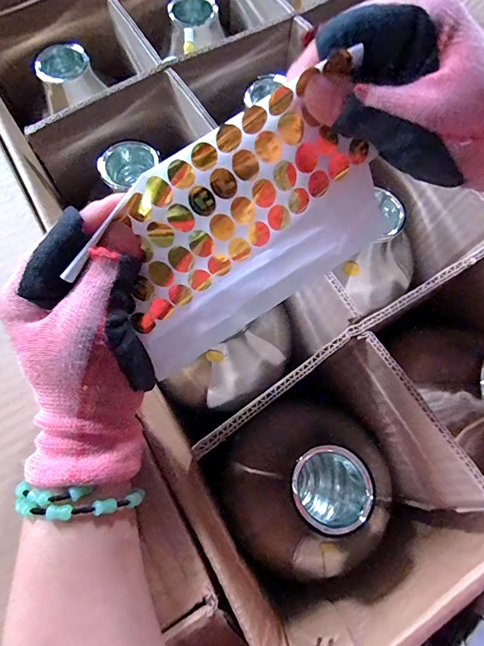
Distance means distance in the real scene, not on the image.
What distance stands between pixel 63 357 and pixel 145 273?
5.6 cm

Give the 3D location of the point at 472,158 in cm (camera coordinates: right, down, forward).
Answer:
(10.1, -7.2, 16.5)

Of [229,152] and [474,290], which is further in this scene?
[474,290]

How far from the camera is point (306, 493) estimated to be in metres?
0.231

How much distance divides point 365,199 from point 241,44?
266 mm

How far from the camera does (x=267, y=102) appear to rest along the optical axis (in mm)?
155

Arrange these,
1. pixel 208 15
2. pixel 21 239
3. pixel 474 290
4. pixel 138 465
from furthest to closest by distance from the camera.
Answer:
pixel 208 15 → pixel 474 290 → pixel 21 239 → pixel 138 465

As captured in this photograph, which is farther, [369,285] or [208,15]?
[208,15]

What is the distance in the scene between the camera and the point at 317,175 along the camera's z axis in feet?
0.617

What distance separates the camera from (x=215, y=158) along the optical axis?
16.8cm

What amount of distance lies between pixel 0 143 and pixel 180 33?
21.9 centimetres

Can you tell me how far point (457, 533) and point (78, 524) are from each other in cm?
25.1

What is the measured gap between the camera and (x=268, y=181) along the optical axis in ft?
0.590

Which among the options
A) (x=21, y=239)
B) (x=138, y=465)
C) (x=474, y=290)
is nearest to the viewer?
(x=138, y=465)

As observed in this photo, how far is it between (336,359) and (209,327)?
119 mm

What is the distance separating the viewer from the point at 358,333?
0.843 ft

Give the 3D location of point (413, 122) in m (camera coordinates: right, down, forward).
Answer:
(0.070, -0.082, 0.154)

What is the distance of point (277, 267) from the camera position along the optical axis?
8.47 inches

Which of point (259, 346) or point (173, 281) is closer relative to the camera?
point (173, 281)

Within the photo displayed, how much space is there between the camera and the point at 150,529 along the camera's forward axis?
0.694ft

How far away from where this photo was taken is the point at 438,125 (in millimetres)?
154

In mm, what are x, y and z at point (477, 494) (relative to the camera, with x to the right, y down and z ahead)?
(143, 104, 231)

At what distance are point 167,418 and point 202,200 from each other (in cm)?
16.0
